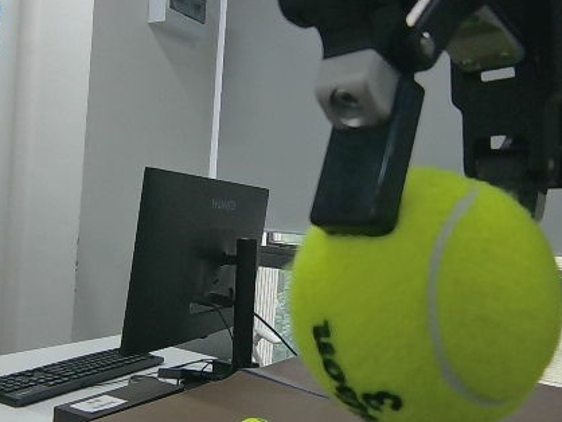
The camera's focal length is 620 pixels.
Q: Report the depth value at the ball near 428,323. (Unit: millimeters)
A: Around 150 millimeters.
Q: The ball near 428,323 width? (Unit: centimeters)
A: Around 7 centimeters.
